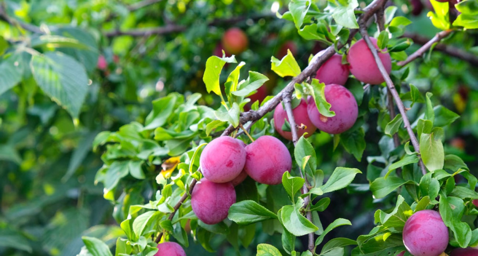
Prompt: What would a ruler say the brown branch at [305, 184] is, lengthwise?
Response: 5.3 inches

Prompt: Am I right that the green leaf at [61, 80] is wider than 0.96 inches? True or false?
Response: true

Prompt: How wide do my fingers need to spread to hold the unripe plum at [337, 106]?
Response: 1.7 inches

